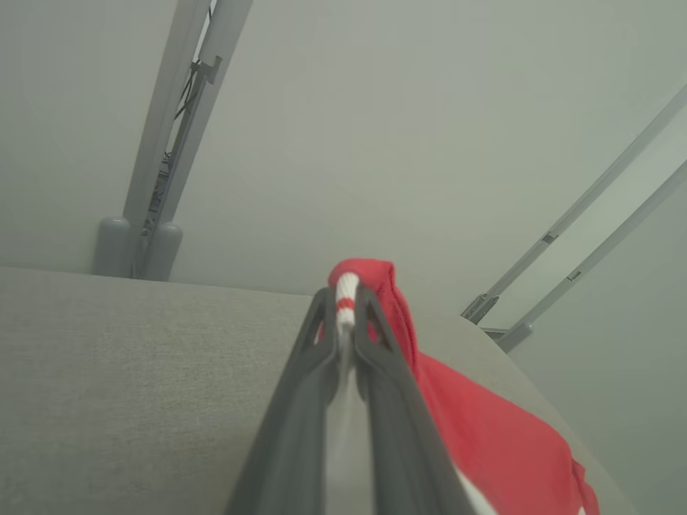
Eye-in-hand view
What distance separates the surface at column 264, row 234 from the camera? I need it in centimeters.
around 65.6 cm
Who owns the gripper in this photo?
The photo doesn't show who owns it.
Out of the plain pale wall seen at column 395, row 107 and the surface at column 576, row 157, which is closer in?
the plain pale wall seen at column 395, row 107
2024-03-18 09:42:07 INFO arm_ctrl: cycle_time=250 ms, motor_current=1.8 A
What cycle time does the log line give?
250 ms
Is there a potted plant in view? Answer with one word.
No
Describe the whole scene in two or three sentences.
Two dark gripper fingers reach in from the bottom of the photo and meet at a piece of red fabric with white trim. The fabric lies on a plain greyish surface. Behind it are pale, smooth panels with metal-coloured posts between them, and some wires run along the post on the left.
